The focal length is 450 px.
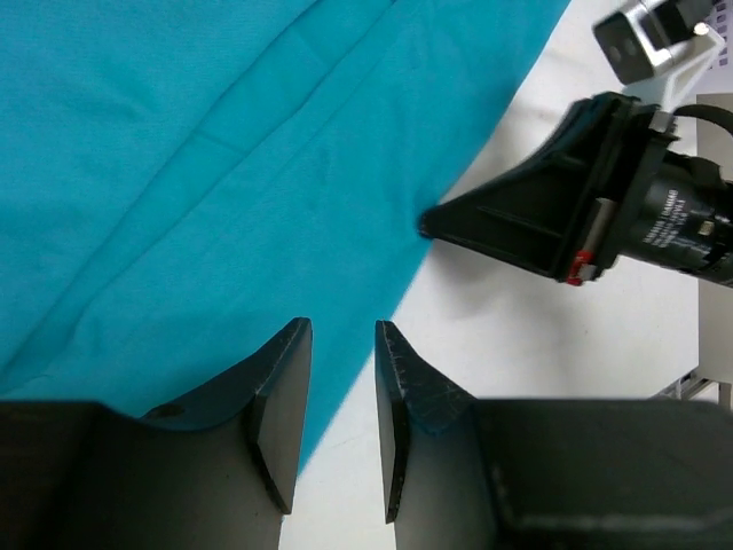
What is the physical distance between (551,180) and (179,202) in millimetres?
191

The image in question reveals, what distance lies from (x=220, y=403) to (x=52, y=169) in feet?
0.42

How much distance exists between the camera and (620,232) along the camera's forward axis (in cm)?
23.0

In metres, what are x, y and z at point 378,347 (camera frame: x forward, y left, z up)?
(0.124, -0.006, -0.019)

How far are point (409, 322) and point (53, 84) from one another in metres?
0.20

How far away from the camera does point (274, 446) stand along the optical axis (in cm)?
8.9

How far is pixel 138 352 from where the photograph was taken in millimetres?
176

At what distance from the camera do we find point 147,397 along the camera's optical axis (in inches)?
7.08

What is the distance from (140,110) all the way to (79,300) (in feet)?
0.25

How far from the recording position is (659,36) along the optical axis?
230mm

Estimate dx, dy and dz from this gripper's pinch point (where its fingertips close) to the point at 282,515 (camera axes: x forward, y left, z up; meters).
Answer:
(-0.052, 0.011, -0.035)

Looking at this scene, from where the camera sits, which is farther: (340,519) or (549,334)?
(549,334)

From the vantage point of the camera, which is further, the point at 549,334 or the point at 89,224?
the point at 549,334

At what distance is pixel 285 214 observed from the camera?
214 mm

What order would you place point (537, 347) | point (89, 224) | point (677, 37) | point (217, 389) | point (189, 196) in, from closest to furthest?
point (217, 389) < point (89, 224) < point (189, 196) < point (677, 37) < point (537, 347)

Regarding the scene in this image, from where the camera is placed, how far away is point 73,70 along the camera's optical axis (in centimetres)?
16.0

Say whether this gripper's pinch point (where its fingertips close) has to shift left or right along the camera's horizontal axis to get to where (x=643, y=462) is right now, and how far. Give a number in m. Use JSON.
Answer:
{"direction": "right", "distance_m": 0.025}

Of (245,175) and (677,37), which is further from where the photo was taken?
(677,37)

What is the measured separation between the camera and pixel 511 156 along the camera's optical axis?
33.1cm

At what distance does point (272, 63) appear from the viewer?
0.21 m

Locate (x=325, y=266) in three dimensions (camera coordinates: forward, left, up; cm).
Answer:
(23.1, 1.6, 0.7)

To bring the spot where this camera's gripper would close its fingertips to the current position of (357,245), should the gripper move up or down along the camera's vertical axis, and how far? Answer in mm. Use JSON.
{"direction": "up", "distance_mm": 35}

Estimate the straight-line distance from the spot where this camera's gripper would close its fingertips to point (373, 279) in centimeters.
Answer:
10.5

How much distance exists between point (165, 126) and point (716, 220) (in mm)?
270

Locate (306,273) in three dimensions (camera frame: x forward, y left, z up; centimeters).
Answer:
(22.4, 2.6, 0.3)

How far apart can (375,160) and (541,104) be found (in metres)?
0.19

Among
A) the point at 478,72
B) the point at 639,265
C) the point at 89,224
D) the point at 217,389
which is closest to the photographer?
the point at 217,389
